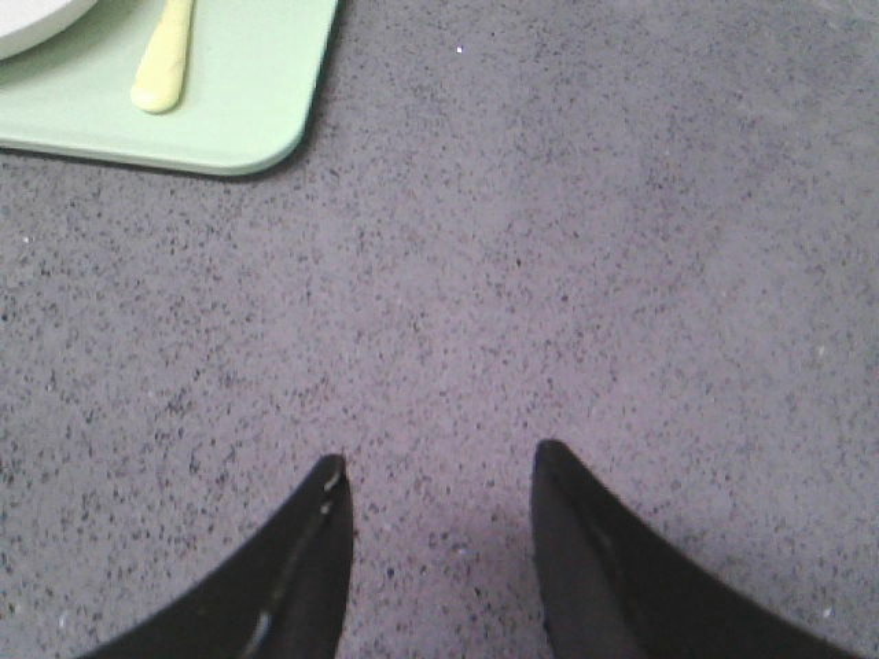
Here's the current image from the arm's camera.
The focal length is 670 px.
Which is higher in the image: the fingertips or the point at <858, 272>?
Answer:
The point at <858, 272>.
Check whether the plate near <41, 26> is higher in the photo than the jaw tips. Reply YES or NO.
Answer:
YES.
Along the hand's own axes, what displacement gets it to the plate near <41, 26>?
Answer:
Left by 19.3 cm; up by 8.5 cm; forward by 25.4 cm.
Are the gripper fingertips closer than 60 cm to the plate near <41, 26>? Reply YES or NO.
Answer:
YES.
